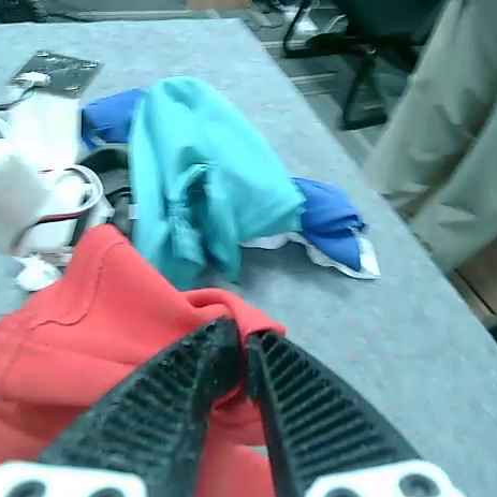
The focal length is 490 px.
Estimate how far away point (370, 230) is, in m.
0.567
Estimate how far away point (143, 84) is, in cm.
59.7
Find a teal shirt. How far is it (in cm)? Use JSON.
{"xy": [212, 188], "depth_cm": 41.5}
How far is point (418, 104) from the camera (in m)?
0.852
